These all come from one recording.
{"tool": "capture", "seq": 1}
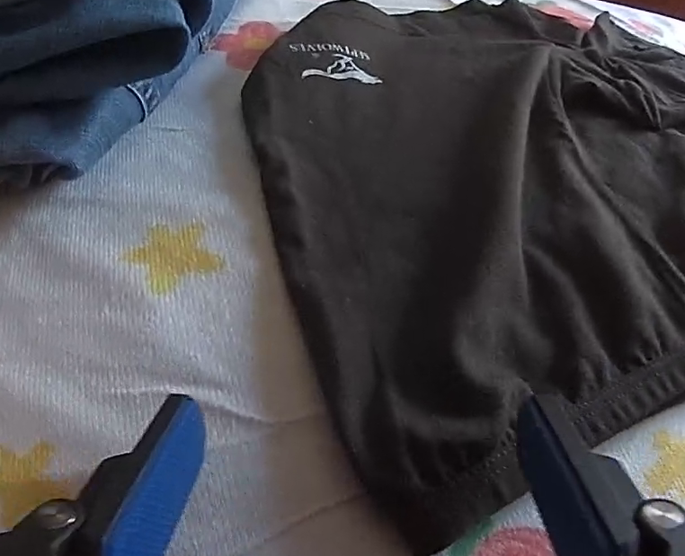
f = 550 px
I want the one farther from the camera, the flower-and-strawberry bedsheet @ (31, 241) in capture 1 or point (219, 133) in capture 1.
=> point (219, 133) in capture 1
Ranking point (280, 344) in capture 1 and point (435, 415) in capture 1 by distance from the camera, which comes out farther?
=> point (280, 344) in capture 1
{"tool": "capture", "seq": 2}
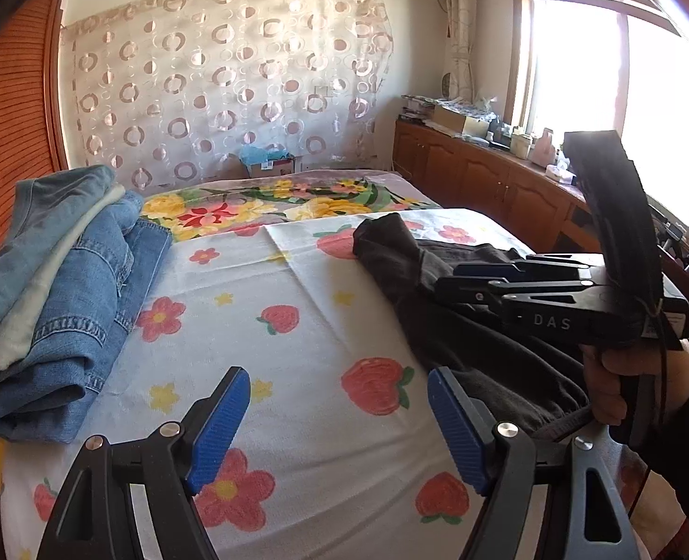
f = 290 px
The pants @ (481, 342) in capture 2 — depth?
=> 18.7 centimeters
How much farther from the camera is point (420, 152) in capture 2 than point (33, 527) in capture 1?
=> 175.5 centimeters
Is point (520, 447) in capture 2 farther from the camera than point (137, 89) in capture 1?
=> no
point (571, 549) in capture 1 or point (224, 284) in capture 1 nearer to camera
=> point (571, 549) in capture 1
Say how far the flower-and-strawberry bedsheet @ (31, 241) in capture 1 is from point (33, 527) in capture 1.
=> 11.9 centimeters
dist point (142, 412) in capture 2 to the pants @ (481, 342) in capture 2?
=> 24.5 centimeters
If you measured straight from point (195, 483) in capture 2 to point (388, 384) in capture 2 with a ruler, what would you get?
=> 15.5 centimeters
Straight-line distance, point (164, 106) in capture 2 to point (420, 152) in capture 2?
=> 170.4 centimeters
